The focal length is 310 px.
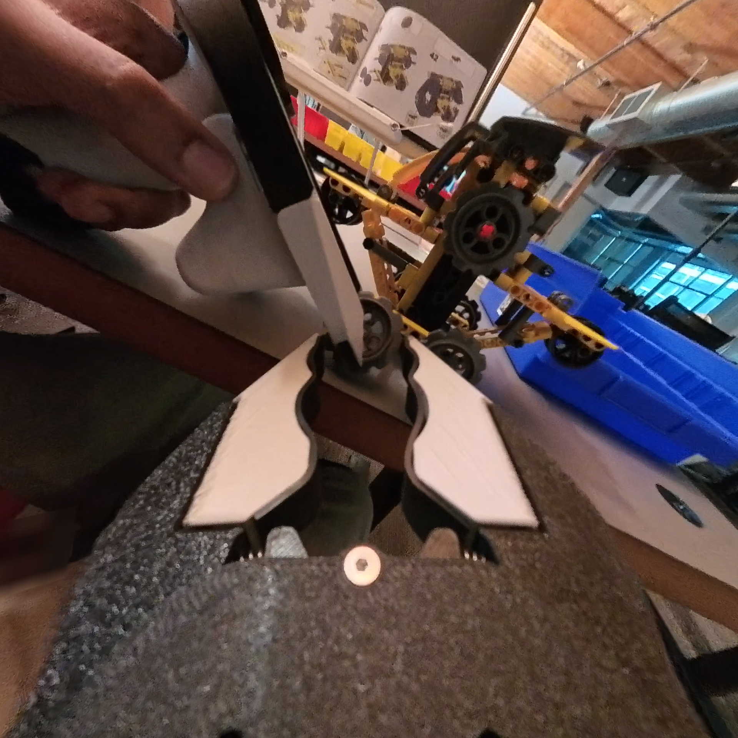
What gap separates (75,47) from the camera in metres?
0.084

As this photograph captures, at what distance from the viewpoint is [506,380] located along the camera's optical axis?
0.271m

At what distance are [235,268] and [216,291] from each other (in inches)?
0.46

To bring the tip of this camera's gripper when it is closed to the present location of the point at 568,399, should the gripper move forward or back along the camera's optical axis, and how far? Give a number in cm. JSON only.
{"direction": "forward", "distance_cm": 13.5}

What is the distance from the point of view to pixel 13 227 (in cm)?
12.6

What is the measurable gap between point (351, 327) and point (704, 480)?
510.7 cm

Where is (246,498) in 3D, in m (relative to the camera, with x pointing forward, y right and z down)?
(0.067, -0.026, 0.028)

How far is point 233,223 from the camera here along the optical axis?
0.113m

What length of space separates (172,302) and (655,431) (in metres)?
0.388

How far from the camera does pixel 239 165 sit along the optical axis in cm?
10.8

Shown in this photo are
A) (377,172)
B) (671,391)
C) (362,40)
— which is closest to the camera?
(671,391)

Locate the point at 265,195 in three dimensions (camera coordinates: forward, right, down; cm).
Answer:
(9.9, -3.3, -5.5)

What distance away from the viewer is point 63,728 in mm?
38

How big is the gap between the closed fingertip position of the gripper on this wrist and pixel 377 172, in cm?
188.5

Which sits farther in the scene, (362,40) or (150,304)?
(362,40)

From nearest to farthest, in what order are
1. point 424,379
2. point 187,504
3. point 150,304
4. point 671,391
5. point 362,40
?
point 187,504
point 424,379
point 150,304
point 671,391
point 362,40

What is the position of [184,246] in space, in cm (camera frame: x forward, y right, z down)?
(11.4, -6.8, -4.5)

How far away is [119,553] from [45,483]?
0.247m

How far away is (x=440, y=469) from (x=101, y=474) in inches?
11.60

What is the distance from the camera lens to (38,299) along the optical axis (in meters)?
0.138

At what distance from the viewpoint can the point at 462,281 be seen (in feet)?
0.586

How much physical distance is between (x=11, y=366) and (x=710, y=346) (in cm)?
244.6

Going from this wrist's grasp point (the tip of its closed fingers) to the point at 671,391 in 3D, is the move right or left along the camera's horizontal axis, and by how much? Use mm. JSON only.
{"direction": "right", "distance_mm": 336}

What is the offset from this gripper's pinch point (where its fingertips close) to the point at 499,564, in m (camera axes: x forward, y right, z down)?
(-0.096, 0.024, 0.050)

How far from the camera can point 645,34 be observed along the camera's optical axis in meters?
3.446

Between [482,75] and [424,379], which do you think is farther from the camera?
[482,75]

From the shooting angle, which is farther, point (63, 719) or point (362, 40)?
point (362, 40)
